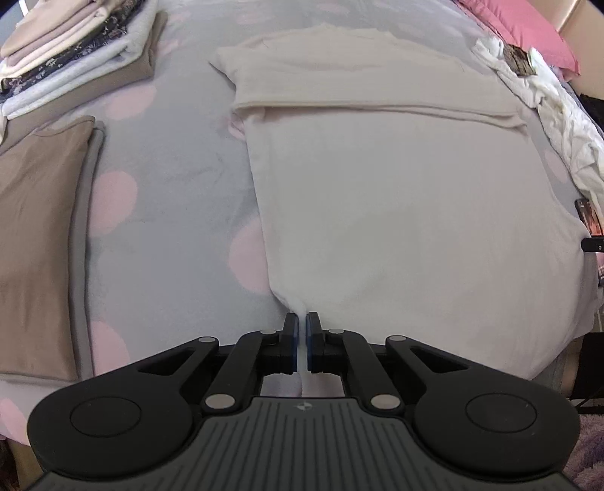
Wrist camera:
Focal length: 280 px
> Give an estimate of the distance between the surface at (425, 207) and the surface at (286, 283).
Roughly 0.136 m.
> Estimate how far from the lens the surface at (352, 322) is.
Roughly 0.188 m.
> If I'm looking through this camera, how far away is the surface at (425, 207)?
Roughly 0.228 m.
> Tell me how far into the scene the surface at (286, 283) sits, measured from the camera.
Roughly 0.203 m.
